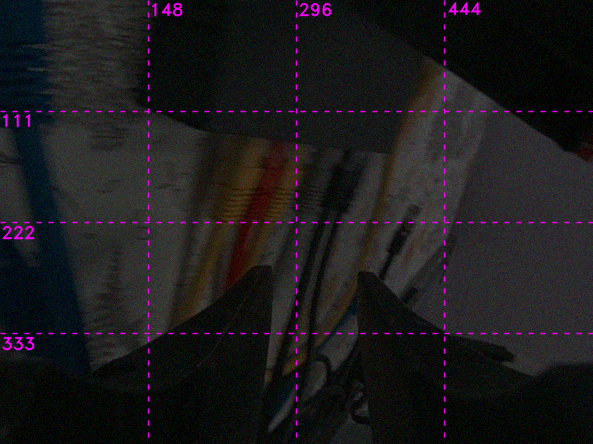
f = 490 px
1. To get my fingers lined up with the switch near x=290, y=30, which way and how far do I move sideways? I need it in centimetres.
0.7 cm to the left.
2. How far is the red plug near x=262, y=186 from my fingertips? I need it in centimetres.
4.5 cm.
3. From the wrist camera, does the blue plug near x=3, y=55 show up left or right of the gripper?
Left.
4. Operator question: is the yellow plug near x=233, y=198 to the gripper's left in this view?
Yes.
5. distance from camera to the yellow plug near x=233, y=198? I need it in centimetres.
16.3 cm.
